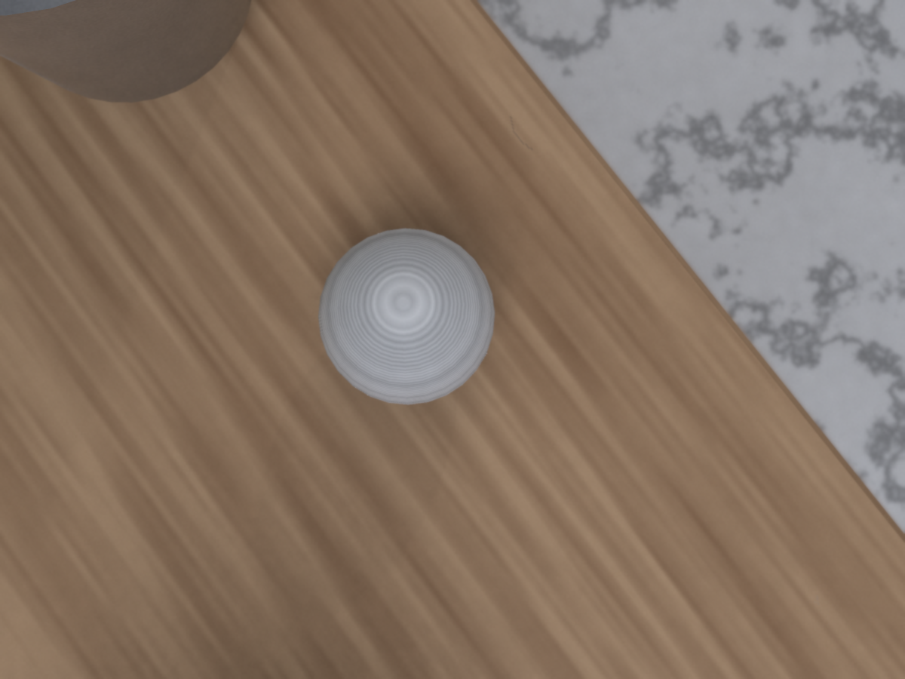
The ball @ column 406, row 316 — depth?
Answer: The ball @ column 406, row 316 appears at a camera distance of 10.1 inches.
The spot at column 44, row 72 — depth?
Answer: The spot at column 44, row 72 appears at a camera distance of 10.6 inches.
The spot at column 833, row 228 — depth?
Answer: The spot at column 833, row 228 appears at a camera distance of 45.5 inches.
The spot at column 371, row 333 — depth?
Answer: The spot at column 371, row 333 appears at a camera distance of 10.2 inches.
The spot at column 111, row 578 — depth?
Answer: The spot at column 111, row 578 appears at a camera distance of 11.4 inches.
